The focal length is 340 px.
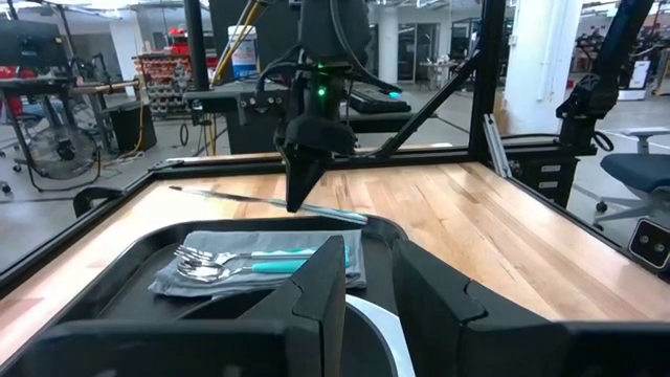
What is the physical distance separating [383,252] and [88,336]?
1.366 ft

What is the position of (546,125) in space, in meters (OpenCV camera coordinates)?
(2.122, -0.670, 3.418)

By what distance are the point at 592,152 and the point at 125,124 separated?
13.028ft

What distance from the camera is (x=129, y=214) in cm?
55.6

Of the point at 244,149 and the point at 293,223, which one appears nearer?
the point at 293,223

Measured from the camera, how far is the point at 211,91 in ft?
3.307

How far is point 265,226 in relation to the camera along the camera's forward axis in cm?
47.8

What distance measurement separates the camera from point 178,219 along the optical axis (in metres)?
0.534

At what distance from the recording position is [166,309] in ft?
1.146

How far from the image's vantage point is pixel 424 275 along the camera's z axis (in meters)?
0.077

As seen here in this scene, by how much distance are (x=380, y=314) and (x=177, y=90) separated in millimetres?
4707

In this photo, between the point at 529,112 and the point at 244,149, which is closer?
the point at 244,149

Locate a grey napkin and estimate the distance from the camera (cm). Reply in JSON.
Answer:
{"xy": [218, 286], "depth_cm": 35.9}

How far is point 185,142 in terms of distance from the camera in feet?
12.287

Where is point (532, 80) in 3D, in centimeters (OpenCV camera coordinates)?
(194.9, -111.4, 337.5)

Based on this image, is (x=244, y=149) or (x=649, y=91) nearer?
(x=244, y=149)

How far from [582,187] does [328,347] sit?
110.29 inches

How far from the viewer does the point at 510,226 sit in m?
0.479
